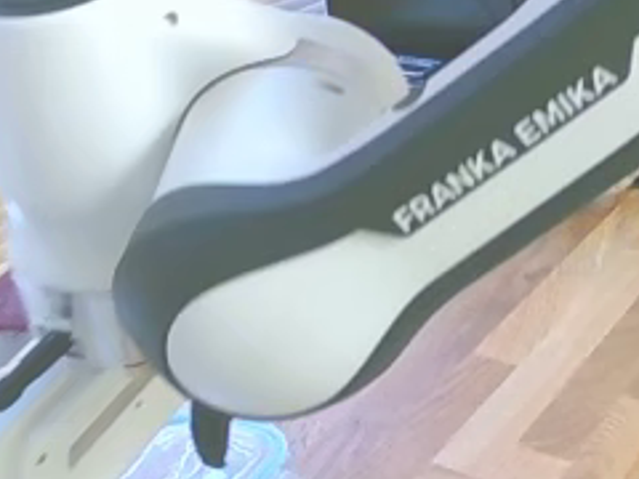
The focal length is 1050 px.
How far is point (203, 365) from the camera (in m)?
0.353
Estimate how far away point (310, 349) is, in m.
0.353
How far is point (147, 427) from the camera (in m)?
0.533
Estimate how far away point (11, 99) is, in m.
0.393
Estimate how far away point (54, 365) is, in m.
0.469
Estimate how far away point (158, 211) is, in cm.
36.0
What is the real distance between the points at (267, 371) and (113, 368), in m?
0.166
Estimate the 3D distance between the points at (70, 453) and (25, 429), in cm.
3.5
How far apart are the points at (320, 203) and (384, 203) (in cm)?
2.1
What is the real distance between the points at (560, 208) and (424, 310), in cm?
5.9
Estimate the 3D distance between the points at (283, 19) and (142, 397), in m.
0.210
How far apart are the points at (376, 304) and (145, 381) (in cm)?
21.8
